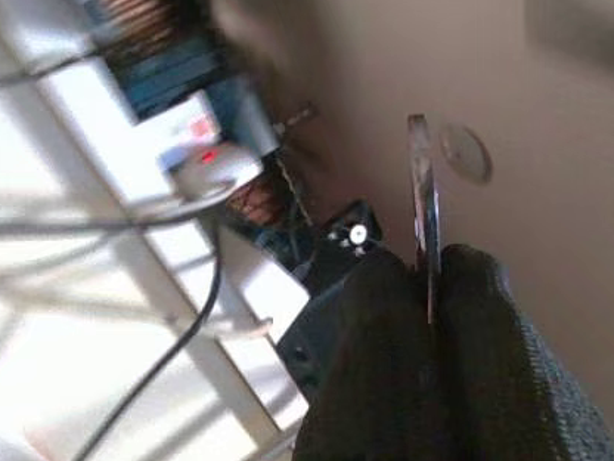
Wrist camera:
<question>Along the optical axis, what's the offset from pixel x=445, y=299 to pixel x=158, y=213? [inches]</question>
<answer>15</answer>
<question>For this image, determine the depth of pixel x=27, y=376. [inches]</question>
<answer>20</answer>
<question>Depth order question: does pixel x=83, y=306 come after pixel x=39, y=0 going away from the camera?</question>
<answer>Yes</answer>
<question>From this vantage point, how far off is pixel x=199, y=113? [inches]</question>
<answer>21</answer>
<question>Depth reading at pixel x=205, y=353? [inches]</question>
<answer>22</answer>
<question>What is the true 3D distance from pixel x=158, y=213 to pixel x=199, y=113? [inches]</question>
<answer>4</answer>
